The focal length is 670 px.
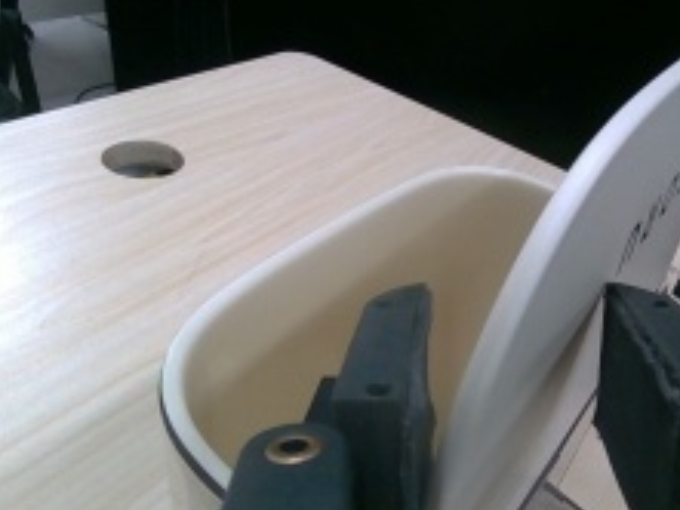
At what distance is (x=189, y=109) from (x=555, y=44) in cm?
60.9

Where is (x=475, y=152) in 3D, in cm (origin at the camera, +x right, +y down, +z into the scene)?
(11.2, -8.5, 54.7)

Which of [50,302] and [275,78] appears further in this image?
[275,78]

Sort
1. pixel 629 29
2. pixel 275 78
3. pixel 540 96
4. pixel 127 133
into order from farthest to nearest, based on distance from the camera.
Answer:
pixel 540 96
pixel 629 29
pixel 275 78
pixel 127 133

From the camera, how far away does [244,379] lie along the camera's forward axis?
0.17m

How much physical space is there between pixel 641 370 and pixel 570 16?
936 millimetres

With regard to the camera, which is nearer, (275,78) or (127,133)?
(127,133)

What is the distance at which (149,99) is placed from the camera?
53.9cm

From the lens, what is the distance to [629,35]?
0.85 meters

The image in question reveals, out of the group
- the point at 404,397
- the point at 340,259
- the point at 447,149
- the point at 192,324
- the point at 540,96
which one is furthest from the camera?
the point at 540,96

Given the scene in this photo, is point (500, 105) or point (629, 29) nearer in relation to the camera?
point (629, 29)

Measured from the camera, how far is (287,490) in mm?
64

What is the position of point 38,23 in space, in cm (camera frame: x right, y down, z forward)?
(-74.3, -58.1, 186.6)

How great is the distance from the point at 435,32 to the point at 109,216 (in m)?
0.79

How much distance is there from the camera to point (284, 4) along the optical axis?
1.30 metres

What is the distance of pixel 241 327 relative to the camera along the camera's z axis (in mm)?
161

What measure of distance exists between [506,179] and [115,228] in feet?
0.84

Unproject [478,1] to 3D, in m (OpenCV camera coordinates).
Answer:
(0.209, -0.379, 1.001)

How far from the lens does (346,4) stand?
3.904 ft

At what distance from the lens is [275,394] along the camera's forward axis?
0.596ft

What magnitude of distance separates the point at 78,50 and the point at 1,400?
5.412 ft

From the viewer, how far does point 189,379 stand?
5.54 inches

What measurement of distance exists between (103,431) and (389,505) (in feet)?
0.80
